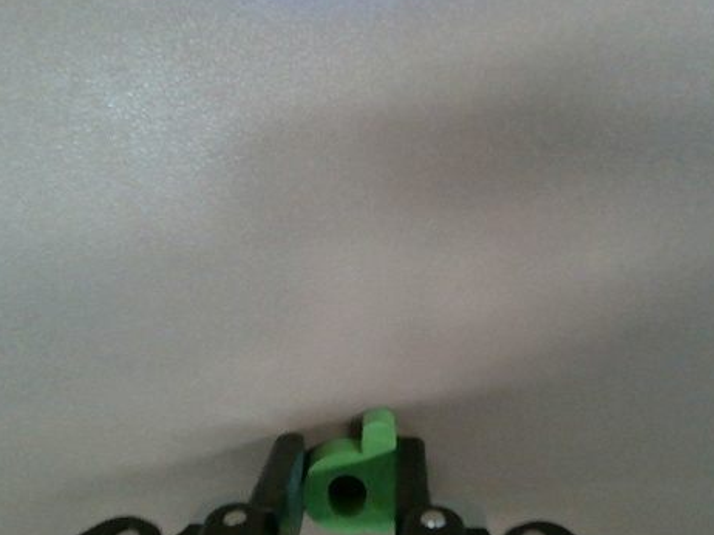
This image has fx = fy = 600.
The estimated depth of the spot at <82, 368> from the camera is 16.1 cm.
The picture puts the spot at <268, 260> at a depth of 14.9 cm.
The straight-line distance between the spot at <268, 62> and the spot at <235, 407> is 8.7 cm.
The z-distance from the camera to the spot at <173, 293> is 15.4 cm.
Between the spot at <268, 62> and the spot at <235, 407>, the one more in the foreground is the spot at <268, 62>.
